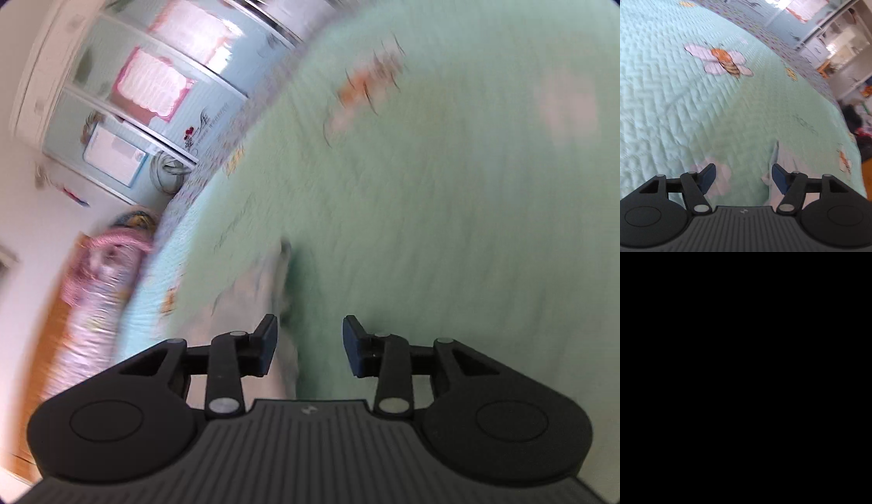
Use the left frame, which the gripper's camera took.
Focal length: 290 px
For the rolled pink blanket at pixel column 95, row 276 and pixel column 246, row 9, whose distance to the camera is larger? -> pixel column 246, row 9
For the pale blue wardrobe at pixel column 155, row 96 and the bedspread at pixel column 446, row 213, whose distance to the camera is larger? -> pale blue wardrobe
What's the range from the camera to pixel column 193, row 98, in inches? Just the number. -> 76.3
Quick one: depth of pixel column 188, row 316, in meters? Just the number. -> 0.472
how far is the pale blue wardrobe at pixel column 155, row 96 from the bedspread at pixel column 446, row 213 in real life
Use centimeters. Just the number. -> 247.8
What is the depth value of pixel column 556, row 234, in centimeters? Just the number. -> 10.8
